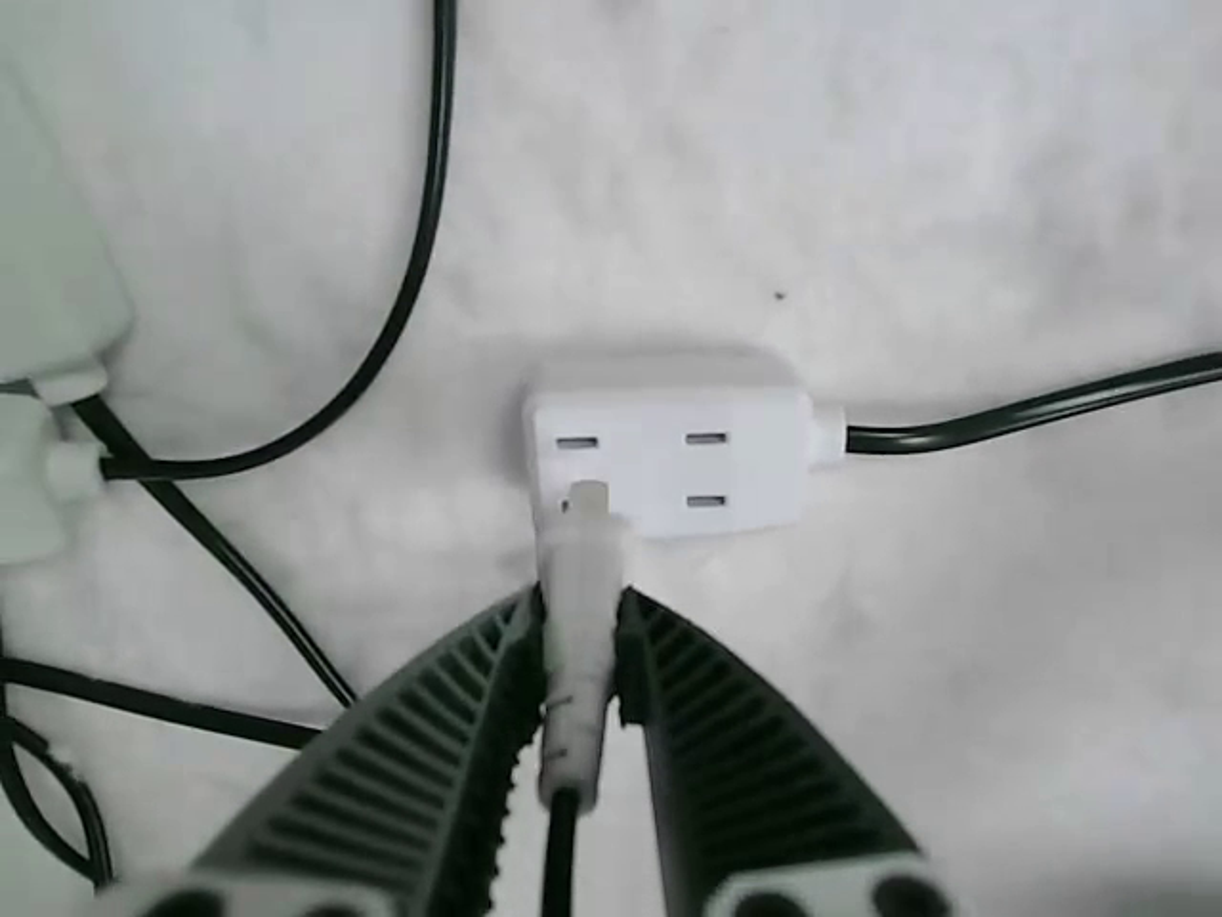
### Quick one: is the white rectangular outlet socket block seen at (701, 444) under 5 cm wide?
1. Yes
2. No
1

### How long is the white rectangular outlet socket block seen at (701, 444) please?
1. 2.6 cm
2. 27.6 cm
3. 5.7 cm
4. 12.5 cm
3

